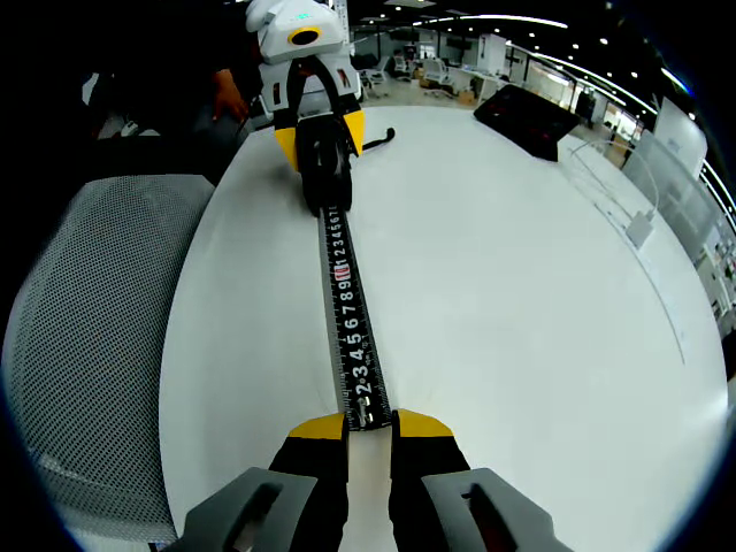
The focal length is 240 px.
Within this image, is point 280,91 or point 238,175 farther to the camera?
point 238,175

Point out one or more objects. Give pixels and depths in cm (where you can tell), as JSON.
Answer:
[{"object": "grey mesh chair", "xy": [93, 346]}, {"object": "case", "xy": [323, 161], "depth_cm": 19.4}]

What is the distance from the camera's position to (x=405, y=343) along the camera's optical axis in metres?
0.145

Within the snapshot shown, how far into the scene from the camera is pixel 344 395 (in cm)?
11.9

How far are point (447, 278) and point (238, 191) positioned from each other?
0.263m

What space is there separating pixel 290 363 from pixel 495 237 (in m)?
0.189

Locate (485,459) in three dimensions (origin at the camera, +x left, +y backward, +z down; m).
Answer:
(-0.065, -0.103, 0.095)

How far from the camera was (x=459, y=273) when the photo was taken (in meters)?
0.171

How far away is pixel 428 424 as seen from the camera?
8.8 cm

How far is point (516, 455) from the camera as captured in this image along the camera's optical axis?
101 millimetres

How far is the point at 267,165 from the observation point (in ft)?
0.965

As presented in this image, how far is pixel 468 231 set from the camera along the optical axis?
0.193 m

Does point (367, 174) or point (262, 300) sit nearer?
point (262, 300)

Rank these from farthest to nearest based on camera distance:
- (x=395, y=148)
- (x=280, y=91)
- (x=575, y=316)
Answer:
(x=395, y=148) → (x=280, y=91) → (x=575, y=316)

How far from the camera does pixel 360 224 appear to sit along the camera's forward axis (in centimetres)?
20.3

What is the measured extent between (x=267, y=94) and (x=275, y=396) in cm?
27.8

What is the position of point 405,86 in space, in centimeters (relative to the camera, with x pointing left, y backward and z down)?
(-53.7, -280.8, -322.8)

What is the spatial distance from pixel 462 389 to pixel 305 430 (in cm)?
9.2
